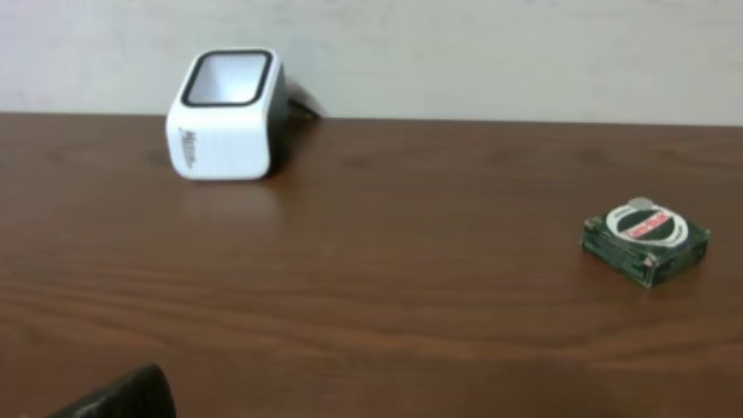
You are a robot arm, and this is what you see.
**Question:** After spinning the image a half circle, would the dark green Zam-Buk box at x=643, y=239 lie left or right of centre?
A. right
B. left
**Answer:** B

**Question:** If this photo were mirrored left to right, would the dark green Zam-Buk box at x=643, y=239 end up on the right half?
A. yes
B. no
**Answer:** B

